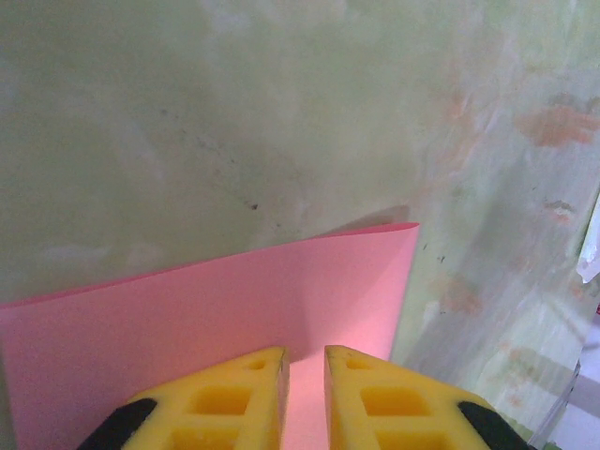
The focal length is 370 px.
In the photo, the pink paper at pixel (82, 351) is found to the left of the gripper.
